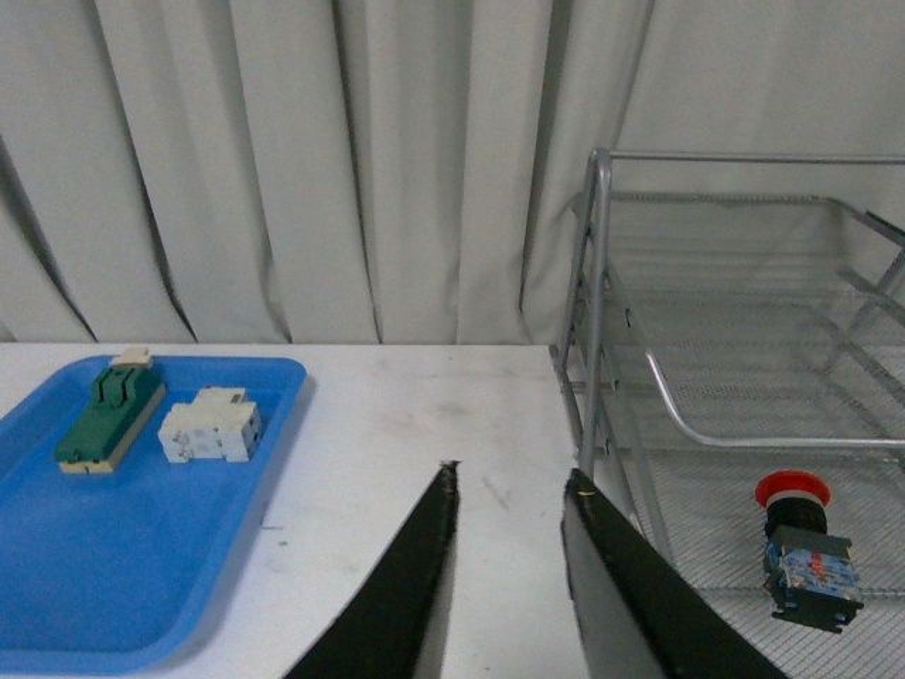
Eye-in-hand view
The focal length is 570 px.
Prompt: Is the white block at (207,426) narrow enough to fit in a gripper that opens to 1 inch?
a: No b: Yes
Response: a

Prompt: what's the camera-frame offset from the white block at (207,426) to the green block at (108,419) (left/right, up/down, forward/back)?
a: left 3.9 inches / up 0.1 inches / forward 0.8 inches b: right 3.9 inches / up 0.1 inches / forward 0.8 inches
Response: a

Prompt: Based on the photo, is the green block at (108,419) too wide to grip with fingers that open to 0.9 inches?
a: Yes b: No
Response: a

